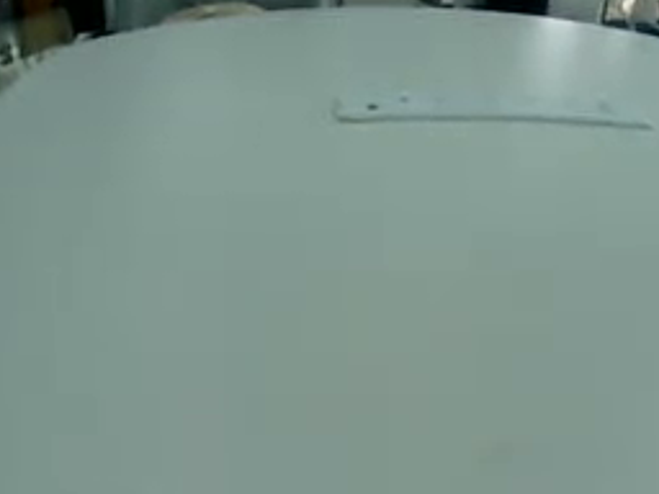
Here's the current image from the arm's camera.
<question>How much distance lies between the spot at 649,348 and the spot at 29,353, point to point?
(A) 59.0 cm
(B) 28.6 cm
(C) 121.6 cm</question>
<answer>(B) 28.6 cm</answer>
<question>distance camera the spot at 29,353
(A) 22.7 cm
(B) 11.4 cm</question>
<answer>(A) 22.7 cm</answer>
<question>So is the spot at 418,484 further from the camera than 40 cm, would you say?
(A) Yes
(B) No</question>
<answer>(B) No</answer>
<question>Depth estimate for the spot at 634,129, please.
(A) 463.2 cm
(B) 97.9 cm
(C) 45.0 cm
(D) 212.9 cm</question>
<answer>(C) 45.0 cm</answer>
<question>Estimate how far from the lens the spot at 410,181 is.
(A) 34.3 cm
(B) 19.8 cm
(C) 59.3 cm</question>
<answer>(A) 34.3 cm</answer>
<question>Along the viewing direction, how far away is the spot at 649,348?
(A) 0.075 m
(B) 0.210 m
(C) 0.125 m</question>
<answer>(B) 0.210 m</answer>
